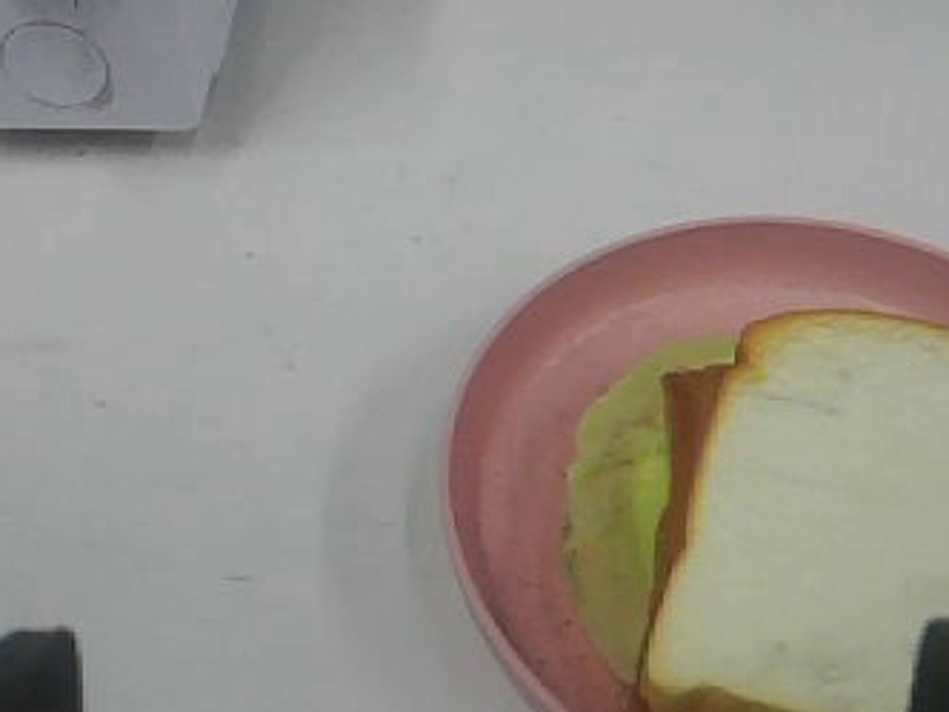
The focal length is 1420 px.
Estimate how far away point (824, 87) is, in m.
0.559
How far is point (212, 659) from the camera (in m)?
0.394
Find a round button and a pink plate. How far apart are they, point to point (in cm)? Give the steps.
Round button: at (52, 61), depth ≈ 48.9 cm
Pink plate: at (713, 275), depth ≈ 46.6 cm
Difference in the image plane ≈ 23.4 cm
Depth difference = 48.9 − 46.6 = 2.3 cm
Total distance = √(difference in the image plane² + depth difference²) = √(23.4² + 2.3²) = 23.5 cm
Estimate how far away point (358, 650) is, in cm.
39.6
